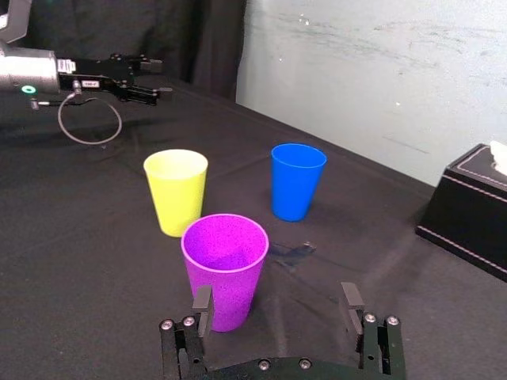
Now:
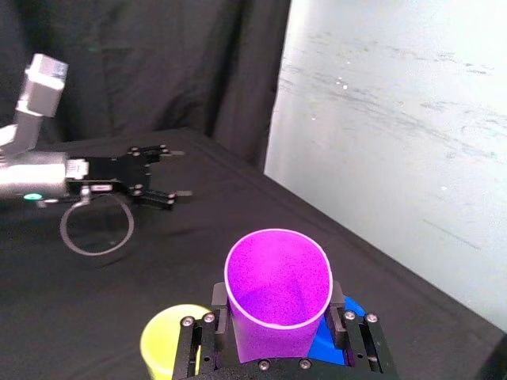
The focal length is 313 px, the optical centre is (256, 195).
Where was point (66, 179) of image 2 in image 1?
[57, 73]
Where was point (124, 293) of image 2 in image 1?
[120, 176]
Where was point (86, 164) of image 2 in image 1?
[73, 64]
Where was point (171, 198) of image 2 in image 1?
[155, 92]
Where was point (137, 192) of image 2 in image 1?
[124, 86]
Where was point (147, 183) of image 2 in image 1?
[132, 80]
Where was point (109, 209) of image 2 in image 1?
[96, 127]
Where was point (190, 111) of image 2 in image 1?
[162, 56]
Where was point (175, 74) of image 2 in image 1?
[145, 16]
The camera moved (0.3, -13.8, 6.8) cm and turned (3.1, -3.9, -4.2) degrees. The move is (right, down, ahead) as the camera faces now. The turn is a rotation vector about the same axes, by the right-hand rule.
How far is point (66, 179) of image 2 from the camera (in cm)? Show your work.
Same point in image 1: (57, 73)
Lens distortion: small
Corrected for the turn = (57, 73) rotated by (-3.1, 3.9, 4.2) degrees = (97, 84)
Parallax in y = 84 − 179 = -95 px
Pixels from centre = 84 − 195 = -111 px
Depth = (focal length × move down − pixels from centre × move ahead) ÷ parallax = (313 × (-13.8) − (-111) × 6.8) ÷ (-95) = (-4319.4 − (-754.8)) ÷ (-95) = -3564.6 ÷ (-95) = 37.5 cm
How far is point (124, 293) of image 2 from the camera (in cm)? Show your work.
Same point in image 1: (120, 176)
Lens distortion: small
Corrected for the turn = (120, 176) rotated by (-3.1, 3.9, 4.2) degrees = (146, 184)
Parallax in y = 184 − 293 = -109 px
Pixels from centre = 184 − 195 = -11 px
Depth = (focal length × move down − pixels from centre × move ahead) ÷ parallax = (313 × (-13.8) − (-11) × 6.8) ÷ (-109) = (-4319.4 − (-74.8)) ÷ (-109) = -4244.6 ÷ (-109) = 38.9 cm
